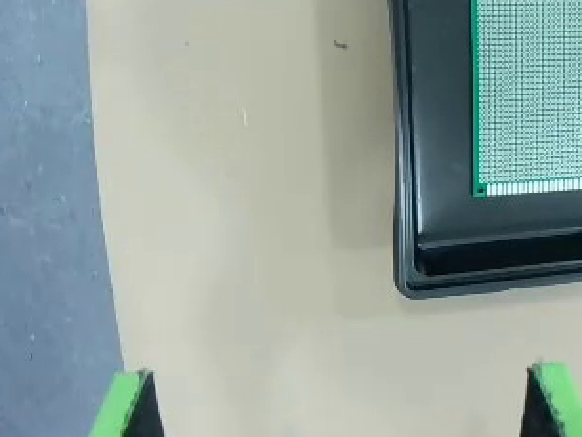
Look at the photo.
How far into the scene is the spot at pixel (0, 151), counting from the camera in inches? -> Roughly 47.4 inches
Depth order question: does the spot at pixel (502, 380) come after the spot at pixel (33, 382) going away from the camera? (Y/N) -> N
Say the depth of the perforated green BCB near (556, 63). Report lengths in inches. -> Roughly 11.3 inches
What's the z-distance of the spot at pixel (415, 134) from the camera in inches? -> Roughly 11.0 inches
How much is the distance from the perforated green BCB near (556, 63) to the spot at pixel (33, 382) in inches? -> Roughly 52.6 inches
Give me the depth of the spot at pixel (415, 62). Report lengths in inches. -> Roughly 11.3 inches
